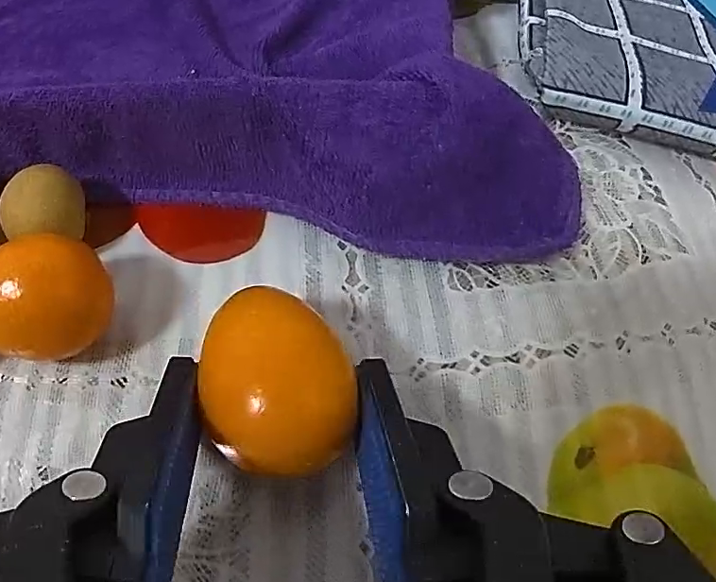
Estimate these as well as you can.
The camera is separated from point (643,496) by 118 mm.
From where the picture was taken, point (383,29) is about 167 mm away.
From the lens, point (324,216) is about 153 mm away.
